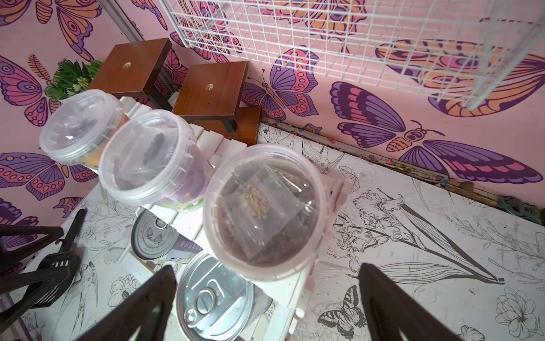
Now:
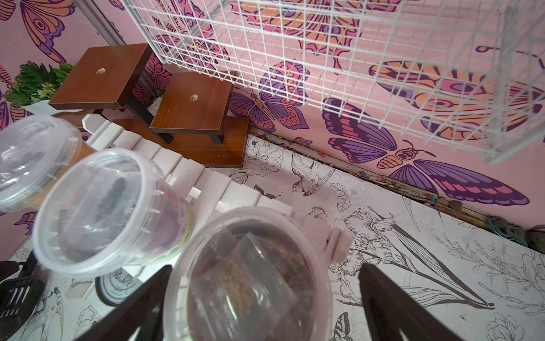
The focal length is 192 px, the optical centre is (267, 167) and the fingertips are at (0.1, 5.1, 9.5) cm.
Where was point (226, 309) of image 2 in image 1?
[248, 217]
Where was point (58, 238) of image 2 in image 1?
[115, 179]
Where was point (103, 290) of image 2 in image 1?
[138, 248]
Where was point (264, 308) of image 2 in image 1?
[277, 212]
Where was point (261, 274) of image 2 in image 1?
[275, 191]
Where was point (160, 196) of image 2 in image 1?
[192, 146]
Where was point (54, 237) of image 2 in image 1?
[112, 178]
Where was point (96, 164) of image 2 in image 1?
[140, 124]
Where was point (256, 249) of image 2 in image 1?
[271, 175]
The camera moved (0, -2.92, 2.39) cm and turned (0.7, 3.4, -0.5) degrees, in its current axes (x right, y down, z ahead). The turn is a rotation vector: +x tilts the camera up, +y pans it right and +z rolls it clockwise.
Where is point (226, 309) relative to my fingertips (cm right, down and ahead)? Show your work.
Same point in image 1: (248, 217)
Lens distortion: small
Corrected for the turn = (248, 217) rotated by (-0.7, -3.4, 0.5) degrees = (236, 220)
Disparity in y = 220 − 309 = -89 px
Pixels from centre = 220 − 167 = 53 px
Depth = (focal length × move down − pixels from centre × move ahead) ÷ disparity = (192 × (-2.92) − 53 × 2.39) ÷ (-89) = (-560.64 − 126.67) ÷ (-89) = -687.31 ÷ (-89) = 7.7 cm
Right of the camera ≈ -1.7 cm
Down from the camera ≈ 5.4 cm
Offset = (right, down, depth) − fingertips = (-1.7, 5.4, 7.7) − (0.1, 5.1, 9.5) = (-1.8, 0.3, -1.8) cm
Between the fingers? yes
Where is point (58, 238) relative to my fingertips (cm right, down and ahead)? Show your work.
Same point in image 1: (115, 179)
Lens distortion: small
Corrected for the turn = (115, 179) rotated by (-0.7, -3.4, 0.5) degrees = (95, 181)
Disparity in y = 181 − 238 = -57 px
Pixels from centre = 181 − 167 = 14 px
Depth = (focal length × move down − pixels from centre × move ahead) ÷ disparity = (192 × (-2.92) − 14 × 2.39) ÷ (-57) = (-560.64 − 33.46) ÷ (-57) = -594.1 ÷ (-57) = 10.4 cm
Right of the camera ≈ -11.4 cm
Down from the camera ≈ 3.6 cm
Offset = (right, down, depth) − fingertips = (-11.4, 3.6, 10.4) − (0.1, 5.1, 9.5) = (-11.5, -1.5, 0.9) cm
Between the fingers? no
